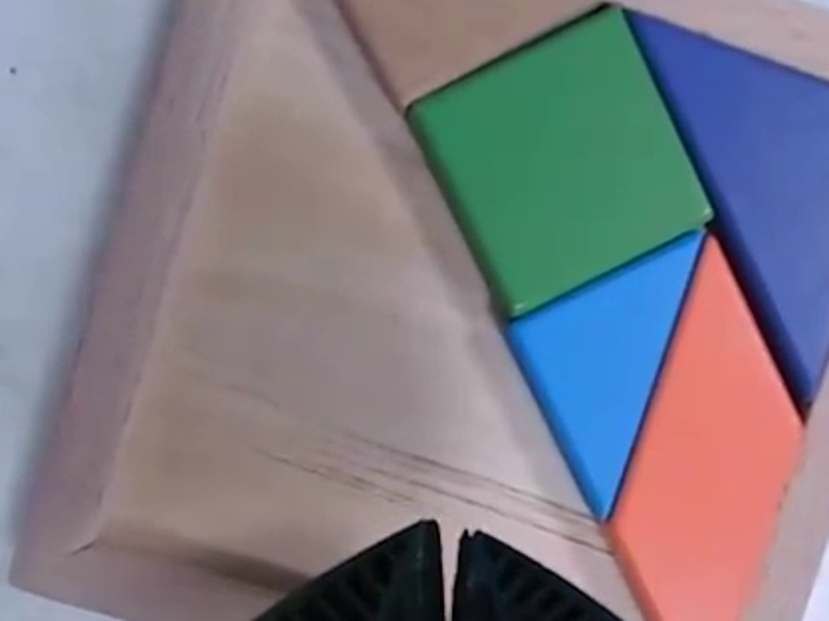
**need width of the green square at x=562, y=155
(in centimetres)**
3.5

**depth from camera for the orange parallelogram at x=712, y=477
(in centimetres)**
13.8

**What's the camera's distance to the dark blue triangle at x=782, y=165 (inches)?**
5.4

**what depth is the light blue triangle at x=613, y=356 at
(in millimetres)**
135

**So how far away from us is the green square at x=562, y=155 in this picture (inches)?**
5.2

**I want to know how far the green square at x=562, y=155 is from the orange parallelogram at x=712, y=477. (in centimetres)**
5.4

